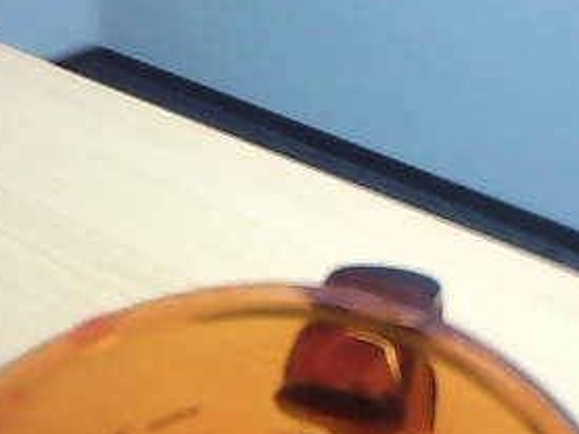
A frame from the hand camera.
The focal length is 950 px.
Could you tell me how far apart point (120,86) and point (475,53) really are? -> 1.15 m
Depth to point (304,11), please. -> 2.14 m
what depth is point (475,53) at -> 1.86 m
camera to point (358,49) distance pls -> 2.07 m
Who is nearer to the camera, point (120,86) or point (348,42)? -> point (348,42)
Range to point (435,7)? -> 1.88 m
